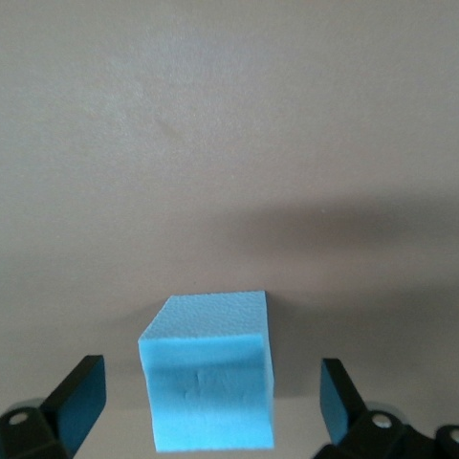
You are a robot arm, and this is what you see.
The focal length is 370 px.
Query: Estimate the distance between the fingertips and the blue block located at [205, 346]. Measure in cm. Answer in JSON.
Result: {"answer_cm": 1.0}
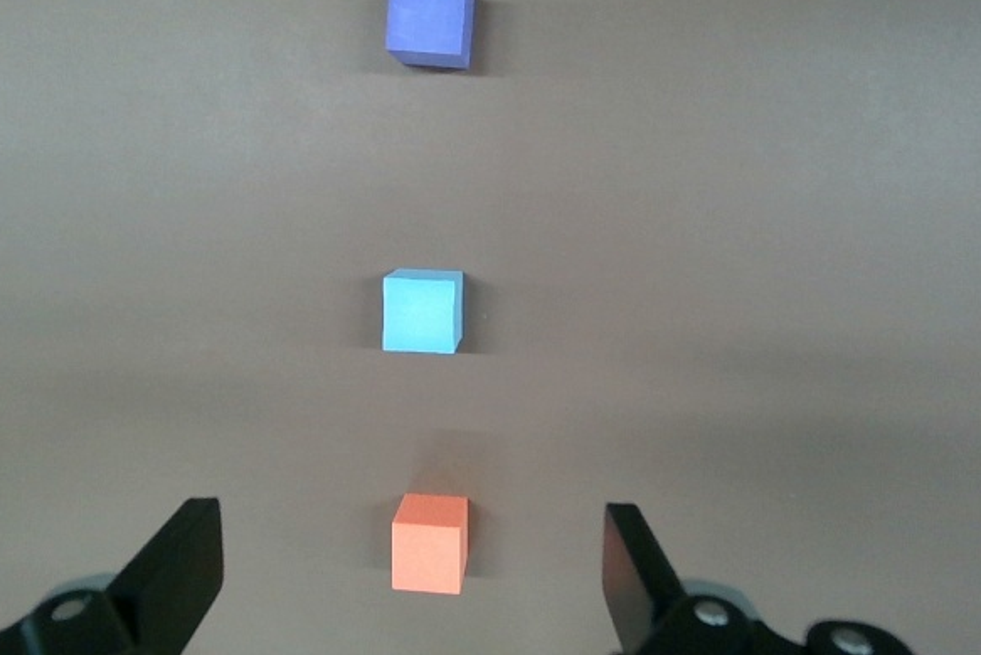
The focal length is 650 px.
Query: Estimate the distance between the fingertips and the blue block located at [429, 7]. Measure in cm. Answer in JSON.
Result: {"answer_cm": 42.9}
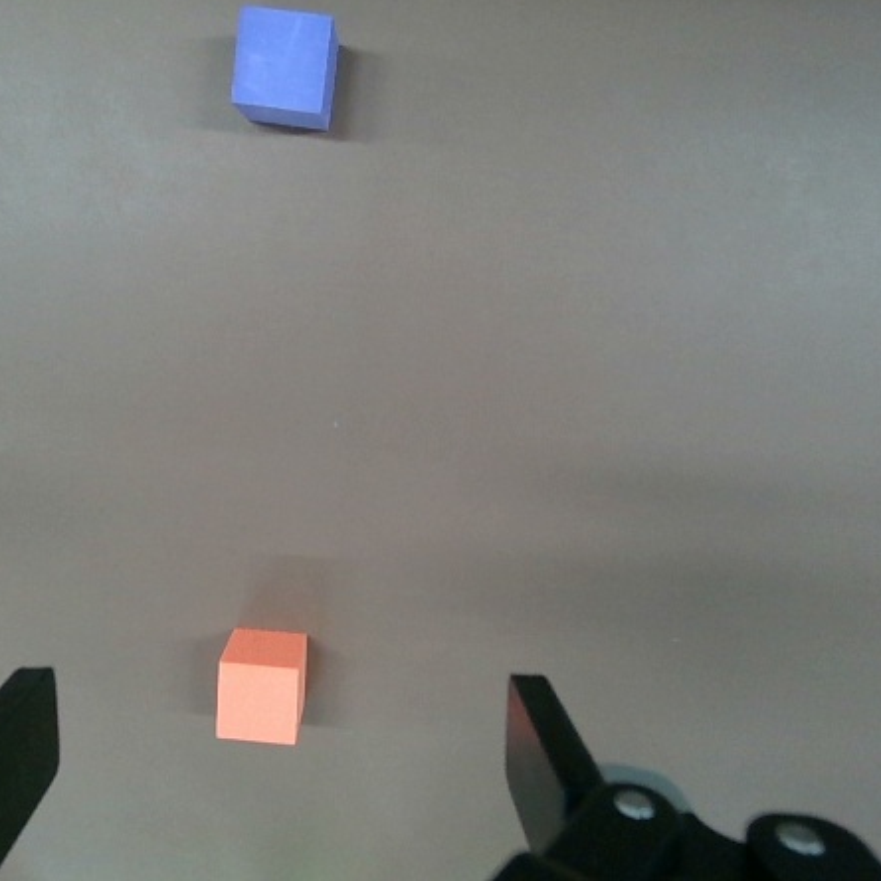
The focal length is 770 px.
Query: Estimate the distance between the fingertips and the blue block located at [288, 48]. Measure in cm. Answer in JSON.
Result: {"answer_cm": 43.7}
